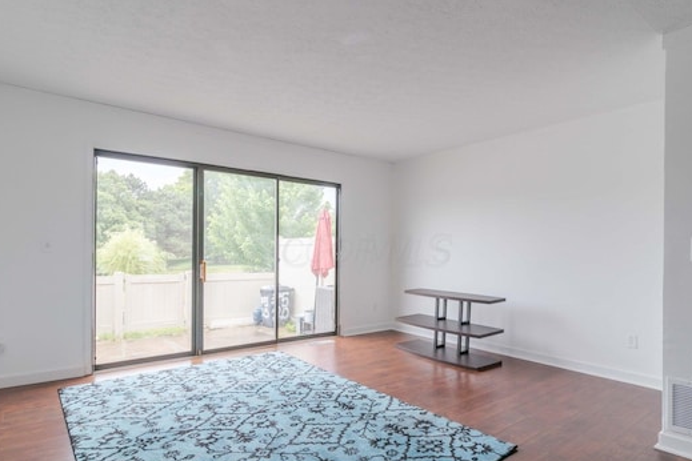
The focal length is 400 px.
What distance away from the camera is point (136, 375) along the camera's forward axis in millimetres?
3917

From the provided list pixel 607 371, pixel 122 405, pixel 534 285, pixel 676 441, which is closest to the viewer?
pixel 676 441

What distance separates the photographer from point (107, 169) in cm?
429

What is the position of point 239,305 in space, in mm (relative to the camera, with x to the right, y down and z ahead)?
(-1307, 939, 4998)

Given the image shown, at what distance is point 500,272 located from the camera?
484 centimetres

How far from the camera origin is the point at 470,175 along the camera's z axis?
5.30m

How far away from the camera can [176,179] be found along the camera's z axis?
4.65 meters

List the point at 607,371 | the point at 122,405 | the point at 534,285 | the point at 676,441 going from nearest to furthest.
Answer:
the point at 676,441
the point at 122,405
the point at 607,371
the point at 534,285

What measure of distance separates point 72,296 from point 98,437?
1.81 metres

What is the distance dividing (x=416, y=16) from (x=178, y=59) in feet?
5.86

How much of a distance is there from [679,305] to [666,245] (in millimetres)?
383

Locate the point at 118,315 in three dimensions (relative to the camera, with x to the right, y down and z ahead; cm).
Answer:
(-239, 90, 431)

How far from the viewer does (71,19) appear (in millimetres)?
2632

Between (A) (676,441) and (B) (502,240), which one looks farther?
(B) (502,240)

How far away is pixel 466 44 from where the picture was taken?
274 cm

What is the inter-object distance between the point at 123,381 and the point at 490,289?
409cm

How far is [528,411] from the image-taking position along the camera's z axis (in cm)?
301

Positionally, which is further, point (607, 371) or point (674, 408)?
point (607, 371)

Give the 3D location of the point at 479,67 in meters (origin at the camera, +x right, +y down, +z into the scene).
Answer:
(1.02, -1.24, 3.07)

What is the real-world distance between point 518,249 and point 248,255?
10.8 ft

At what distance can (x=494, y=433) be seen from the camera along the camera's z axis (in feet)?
8.62

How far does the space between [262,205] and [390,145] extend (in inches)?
74.3

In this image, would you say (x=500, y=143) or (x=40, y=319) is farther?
(x=500, y=143)
